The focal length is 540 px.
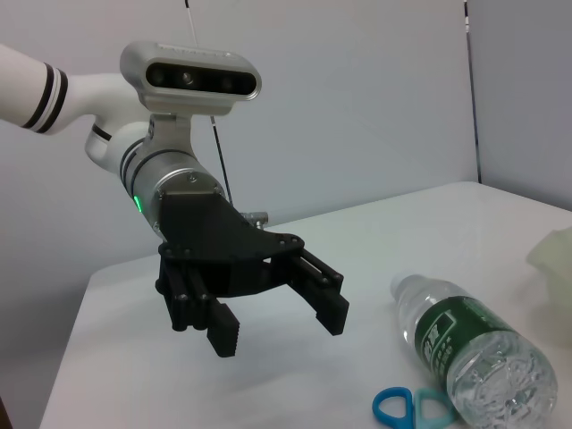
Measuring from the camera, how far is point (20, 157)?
0.74 m

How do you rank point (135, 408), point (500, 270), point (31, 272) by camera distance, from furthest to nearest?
point (31, 272) > point (500, 270) > point (135, 408)

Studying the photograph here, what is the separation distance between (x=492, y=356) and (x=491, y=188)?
55.5cm

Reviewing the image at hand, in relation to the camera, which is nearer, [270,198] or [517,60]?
[517,60]

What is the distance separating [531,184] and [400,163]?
0.631 ft

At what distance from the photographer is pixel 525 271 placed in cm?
53.5

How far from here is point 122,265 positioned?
770 mm

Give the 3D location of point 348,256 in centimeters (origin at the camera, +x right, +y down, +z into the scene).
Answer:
(6.8, 5.0, 65.1)

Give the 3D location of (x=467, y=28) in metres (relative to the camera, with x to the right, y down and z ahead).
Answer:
(0.265, -0.283, 0.823)

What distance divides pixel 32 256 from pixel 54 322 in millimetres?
105

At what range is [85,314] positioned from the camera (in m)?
0.62

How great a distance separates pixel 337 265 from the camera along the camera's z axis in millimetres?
631

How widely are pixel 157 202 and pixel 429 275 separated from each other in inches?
12.50

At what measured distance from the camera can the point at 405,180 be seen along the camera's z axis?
0.87 m

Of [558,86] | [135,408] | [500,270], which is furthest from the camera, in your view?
[558,86]

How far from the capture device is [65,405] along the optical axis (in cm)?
44.5

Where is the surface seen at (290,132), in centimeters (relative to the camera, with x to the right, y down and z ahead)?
(-0.3, -12.5, 81.4)

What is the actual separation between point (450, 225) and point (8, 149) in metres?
0.60

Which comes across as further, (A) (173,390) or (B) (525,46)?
(B) (525,46)

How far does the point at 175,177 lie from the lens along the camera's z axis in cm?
36.2

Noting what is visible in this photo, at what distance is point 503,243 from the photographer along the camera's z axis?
61.2 cm

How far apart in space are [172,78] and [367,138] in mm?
555

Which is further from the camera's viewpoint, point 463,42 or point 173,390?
point 463,42
